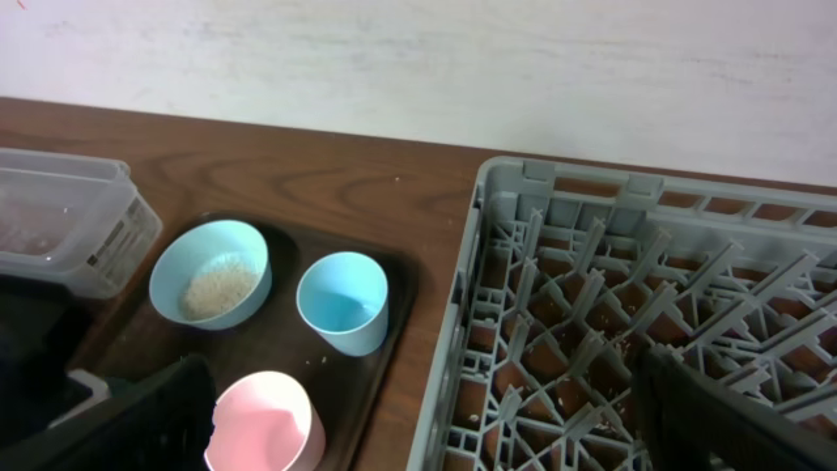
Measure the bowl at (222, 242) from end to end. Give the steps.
Physical size ≈ 12.3 cm
Edge pixels: (152, 274), (271, 274)
Size in pixels = 271 − 152 = 119 px
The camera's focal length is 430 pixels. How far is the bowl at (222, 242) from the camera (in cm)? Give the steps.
Depth = focal length × physical size ÷ size in pixels = 430 × 12.3 ÷ 119 = 44.4 cm
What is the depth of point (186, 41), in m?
0.540
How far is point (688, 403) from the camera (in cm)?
7.8
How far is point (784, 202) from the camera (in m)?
0.359
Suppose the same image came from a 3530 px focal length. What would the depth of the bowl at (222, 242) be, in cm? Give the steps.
Depth = focal length × physical size ÷ size in pixels = 3530 × 12.3 ÷ 119 = 364.9 cm
